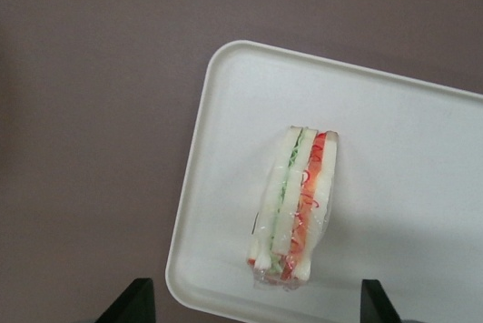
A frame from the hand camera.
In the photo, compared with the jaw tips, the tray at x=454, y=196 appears higher.
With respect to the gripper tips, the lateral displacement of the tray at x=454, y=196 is 17.3 cm to the right.
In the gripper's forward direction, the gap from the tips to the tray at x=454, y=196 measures 17.3 cm.
